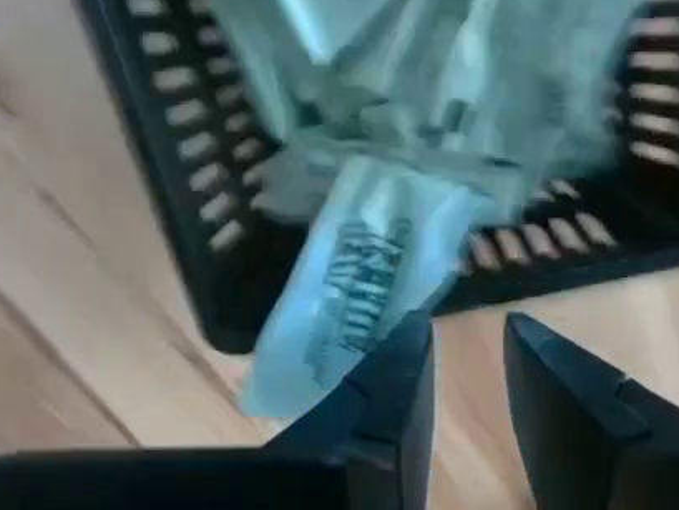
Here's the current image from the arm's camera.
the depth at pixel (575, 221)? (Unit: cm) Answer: From the lens, pixel (575, 221) is about 12.8 cm away.
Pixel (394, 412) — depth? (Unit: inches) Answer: The distance between the lens and pixel (394, 412) is 2.6 in.
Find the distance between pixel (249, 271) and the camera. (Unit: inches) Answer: Pixel (249, 271) appears at a camera distance of 5.3 in.
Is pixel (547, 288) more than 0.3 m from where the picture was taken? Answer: No.
